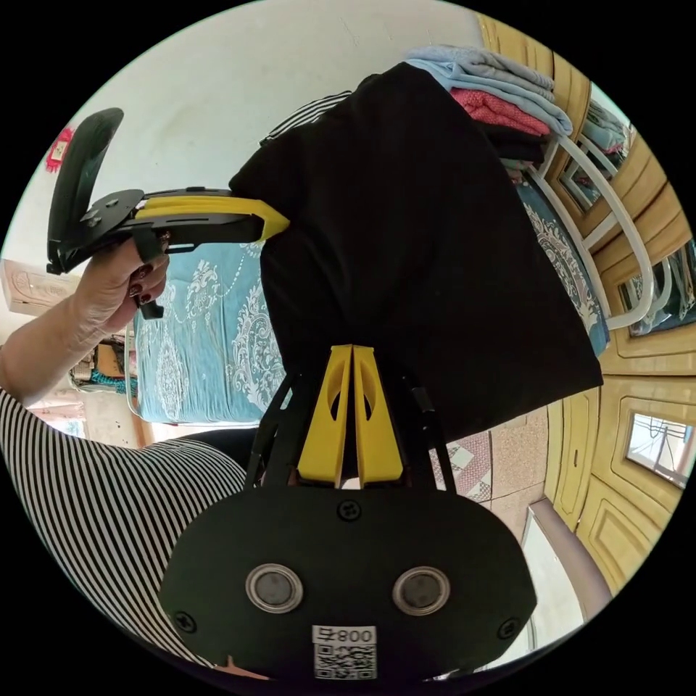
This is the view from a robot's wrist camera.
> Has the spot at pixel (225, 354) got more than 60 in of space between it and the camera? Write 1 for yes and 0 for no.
0
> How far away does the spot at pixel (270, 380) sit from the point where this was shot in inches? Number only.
25.8
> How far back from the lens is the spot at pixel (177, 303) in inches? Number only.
38.2
